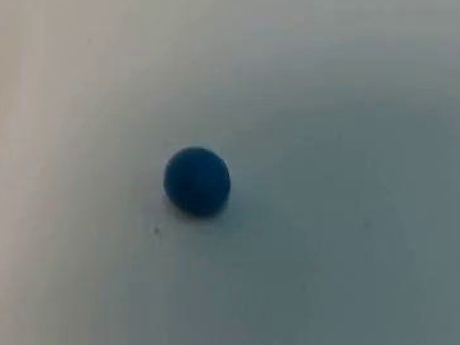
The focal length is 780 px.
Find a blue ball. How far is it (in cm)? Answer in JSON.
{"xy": [196, 175], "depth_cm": 47.8}
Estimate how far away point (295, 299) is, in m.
0.474
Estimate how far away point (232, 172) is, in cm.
53.0
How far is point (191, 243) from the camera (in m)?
0.502
